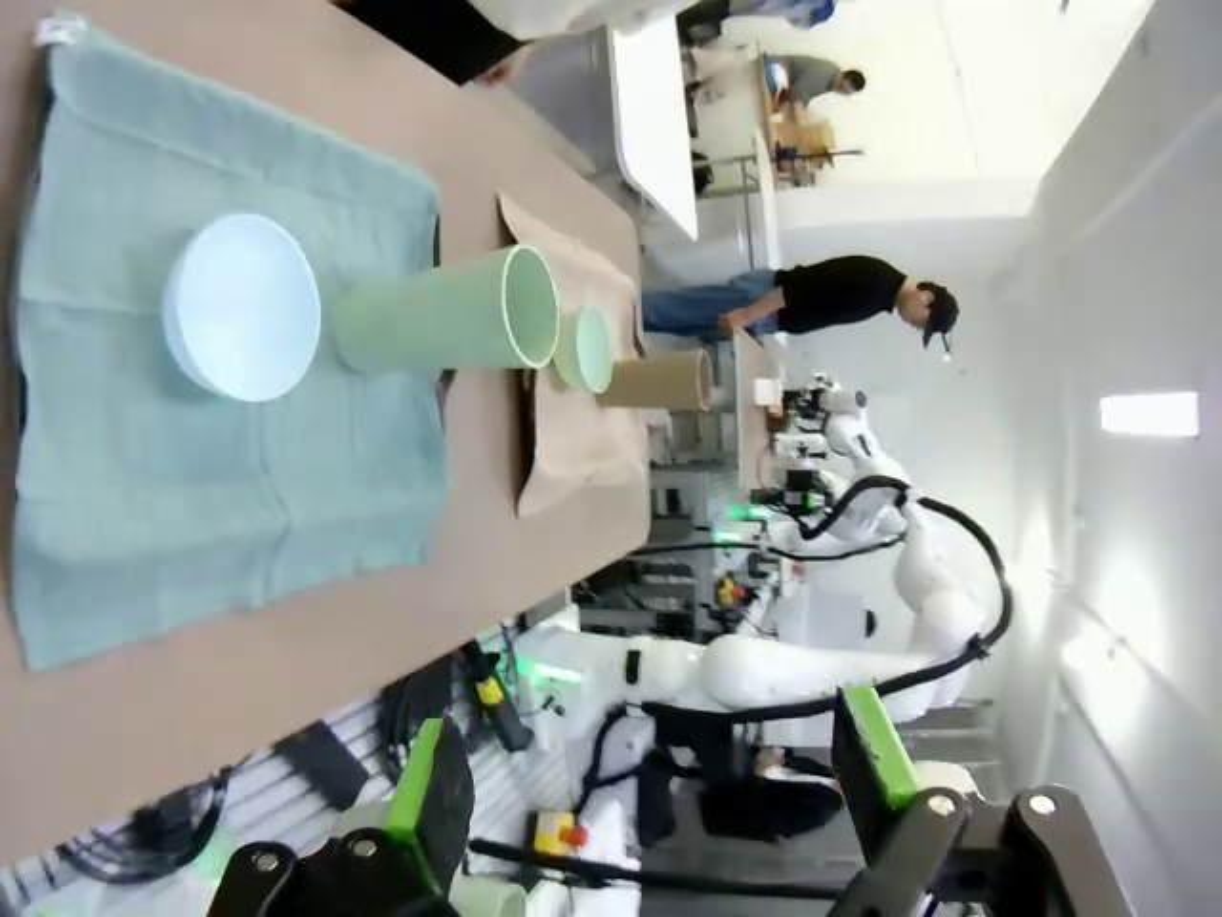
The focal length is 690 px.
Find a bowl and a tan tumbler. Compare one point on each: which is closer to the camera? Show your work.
Bowl: at (239, 300), depth ≈ 39.5 cm
Tan tumbler: at (673, 381), depth ≈ 100.4 cm
Comparison: 39.5 < 100.4
Closer to the camera: bowl
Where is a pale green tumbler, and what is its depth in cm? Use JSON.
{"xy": [482, 314], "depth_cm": 44.8}
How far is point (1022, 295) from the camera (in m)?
4.024
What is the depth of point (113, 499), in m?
0.339
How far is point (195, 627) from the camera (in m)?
0.424
